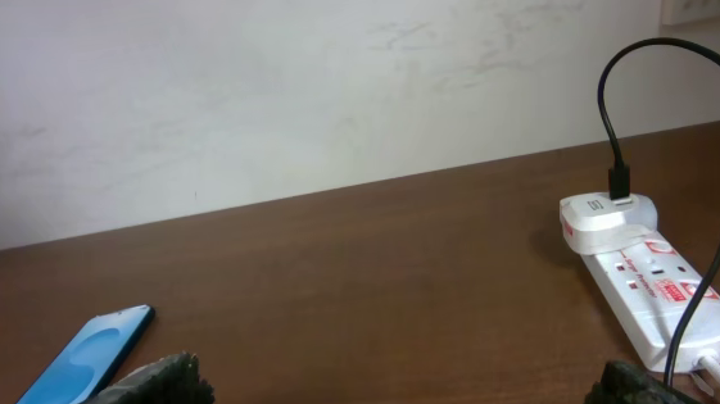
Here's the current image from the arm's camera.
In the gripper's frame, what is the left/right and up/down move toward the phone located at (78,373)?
The sideways and vertical offset from the gripper's axis to the phone located at (78,373) is 29.1cm left and 20.4cm down.
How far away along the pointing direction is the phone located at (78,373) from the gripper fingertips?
Measured along the approach axis, the fingertips are short of the phone located at (78,373) by 20.6cm.
